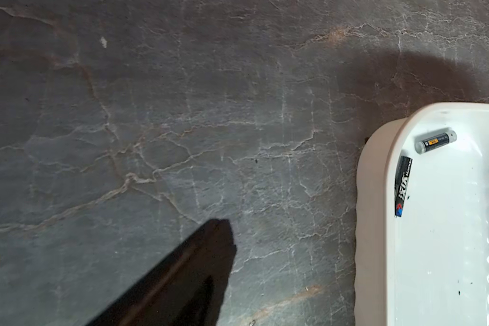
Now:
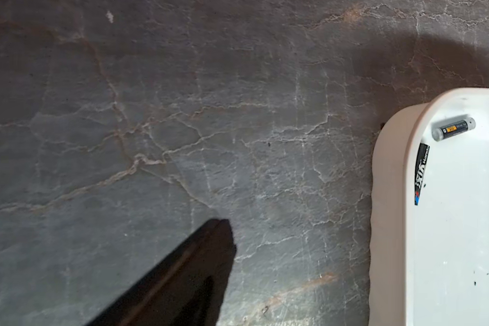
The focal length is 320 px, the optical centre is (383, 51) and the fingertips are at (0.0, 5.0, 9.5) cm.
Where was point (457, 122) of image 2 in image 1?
[439, 135]
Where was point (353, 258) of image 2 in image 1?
[339, 270]
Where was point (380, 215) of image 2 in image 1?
[364, 227]
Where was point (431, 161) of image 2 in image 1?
[415, 174]
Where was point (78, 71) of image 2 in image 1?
[72, 95]
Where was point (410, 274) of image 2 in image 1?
[391, 281]
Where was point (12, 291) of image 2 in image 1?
[4, 310]
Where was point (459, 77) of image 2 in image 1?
[440, 91]
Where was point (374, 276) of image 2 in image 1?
[359, 287]
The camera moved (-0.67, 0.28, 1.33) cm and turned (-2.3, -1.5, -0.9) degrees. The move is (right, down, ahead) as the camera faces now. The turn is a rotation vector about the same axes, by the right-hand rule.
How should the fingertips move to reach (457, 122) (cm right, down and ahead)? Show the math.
Same point in image 1: (439, 135)
Lens distortion: small
Corrected for the turn = (439, 135) rotated by (2.3, 1.5, 0.9) degrees = (446, 123)
Disparity in x = 446 - 457 = -11 px
Pixels from centre = 446 - 383 = 63 px
Depth = (focal length × move right - pixels from centre × move ahead) / disparity = (320 × (-0.67) - 63 × 1.33) / (-11) = (-214.4 - 83.79) / (-11) = -298.19 / (-11) = 27.1 cm
Right of the camera ≈ 6.3 cm
Down from the camera ≈ 5.6 cm
Offset = (right, down, depth) - fingertips = (6.3, 5.6, 27.1) - (0.0, 5.0, 9.5) = (6.3, 0.6, 17.6) cm
Would closing now pinch that exact spot? no
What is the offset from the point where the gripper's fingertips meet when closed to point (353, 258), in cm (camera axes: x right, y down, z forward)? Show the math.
Same point in image 1: (339, 270)
Lens distortion: small
Corrected for the turn = (339, 270) rotated by (2.3, 1.5, 0.9) degrees = (345, 250)
Disparity in x = 345 - 353 = -8 px, too small to triangulate
Depth ≈ 21.7 cm
Right of the camera ≈ -2.0 cm
Down from the camera ≈ 13.2 cm
Offset = (right, down, depth) - fingertips = (-2.0, 13.2, 21.7) - (0.0, 5.0, 9.5) = (-2.0, 8.2, 12.2) cm
Would closing now pinch that exact spot? no
